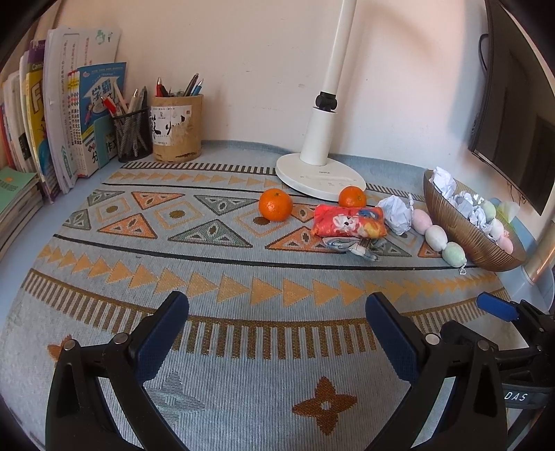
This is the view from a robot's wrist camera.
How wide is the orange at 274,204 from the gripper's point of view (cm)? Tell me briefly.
Just about 3.7 cm.

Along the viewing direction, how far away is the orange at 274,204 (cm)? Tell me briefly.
About 22.9 cm.

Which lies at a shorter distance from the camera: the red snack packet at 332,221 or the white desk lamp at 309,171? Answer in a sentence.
The red snack packet is in front.

